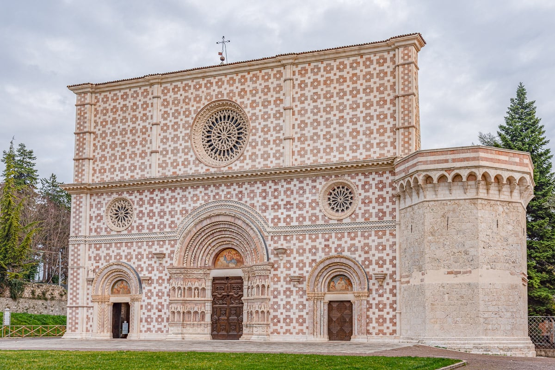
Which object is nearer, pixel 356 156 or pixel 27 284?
pixel 356 156

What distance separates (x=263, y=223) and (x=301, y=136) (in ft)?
13.2

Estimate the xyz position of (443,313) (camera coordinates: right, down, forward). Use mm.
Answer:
(5817, 4514, 24219)

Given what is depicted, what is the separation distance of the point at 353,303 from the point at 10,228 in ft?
81.6

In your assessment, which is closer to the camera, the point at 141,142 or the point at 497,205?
the point at 497,205

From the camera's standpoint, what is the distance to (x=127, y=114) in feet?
109

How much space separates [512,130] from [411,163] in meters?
11.1

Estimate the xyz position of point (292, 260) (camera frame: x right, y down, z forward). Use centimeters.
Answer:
(64, 311, 2853)

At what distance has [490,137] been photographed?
124 feet

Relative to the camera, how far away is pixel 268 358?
61.2 feet

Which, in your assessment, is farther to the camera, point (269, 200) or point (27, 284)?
point (27, 284)

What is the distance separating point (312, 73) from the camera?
2991 cm

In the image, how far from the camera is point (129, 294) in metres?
31.5

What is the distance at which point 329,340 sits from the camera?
27.5 metres

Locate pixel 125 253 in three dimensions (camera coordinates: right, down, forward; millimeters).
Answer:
(-6983, 3136, 31719)

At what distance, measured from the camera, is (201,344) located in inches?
990

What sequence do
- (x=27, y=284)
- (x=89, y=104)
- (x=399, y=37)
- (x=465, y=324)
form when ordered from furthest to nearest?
(x=27, y=284) → (x=89, y=104) → (x=399, y=37) → (x=465, y=324)

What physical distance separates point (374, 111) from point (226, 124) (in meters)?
6.96

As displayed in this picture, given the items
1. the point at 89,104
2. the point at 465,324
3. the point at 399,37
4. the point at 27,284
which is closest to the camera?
the point at 465,324

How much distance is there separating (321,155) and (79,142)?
12432 millimetres

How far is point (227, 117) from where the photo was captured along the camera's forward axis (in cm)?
3150

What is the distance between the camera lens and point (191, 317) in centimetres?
3002

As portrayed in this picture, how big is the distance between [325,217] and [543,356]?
987 centimetres
